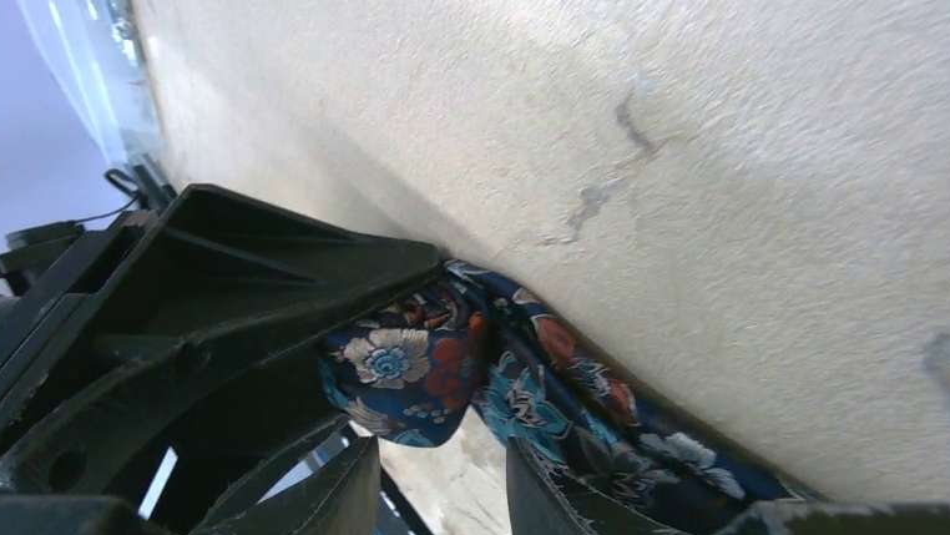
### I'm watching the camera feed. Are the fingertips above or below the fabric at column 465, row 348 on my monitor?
The fingertips appear below the fabric at column 465, row 348 in the image.

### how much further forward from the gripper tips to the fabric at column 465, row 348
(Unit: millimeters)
23 millimetres forward.

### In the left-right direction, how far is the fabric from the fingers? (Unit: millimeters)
It's 8 millimetres right.

